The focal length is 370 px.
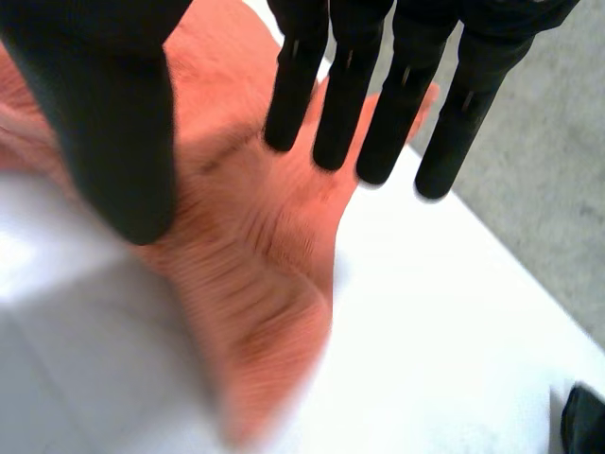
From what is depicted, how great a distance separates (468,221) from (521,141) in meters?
0.127

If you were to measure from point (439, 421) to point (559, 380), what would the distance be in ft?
0.657

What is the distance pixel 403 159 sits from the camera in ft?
1.643

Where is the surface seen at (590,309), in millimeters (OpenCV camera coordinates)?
(398, 117, 504)

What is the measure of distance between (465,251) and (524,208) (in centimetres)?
15.9

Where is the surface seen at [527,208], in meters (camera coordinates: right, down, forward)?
(0.315, -0.021, 0.511)

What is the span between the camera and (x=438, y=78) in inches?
20.68

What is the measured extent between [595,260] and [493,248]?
13.0 cm

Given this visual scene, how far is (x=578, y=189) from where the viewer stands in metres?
0.476

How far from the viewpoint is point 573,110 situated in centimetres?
45.8

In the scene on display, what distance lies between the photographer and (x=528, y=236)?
0.518 meters

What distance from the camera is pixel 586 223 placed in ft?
1.578

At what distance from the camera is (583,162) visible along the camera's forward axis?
1.529ft

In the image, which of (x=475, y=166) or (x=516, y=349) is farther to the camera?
(x=475, y=166)

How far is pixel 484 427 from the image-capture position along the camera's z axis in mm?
232

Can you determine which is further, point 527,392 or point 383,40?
point 383,40

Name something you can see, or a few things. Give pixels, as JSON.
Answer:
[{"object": "towel", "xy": [245, 246]}]
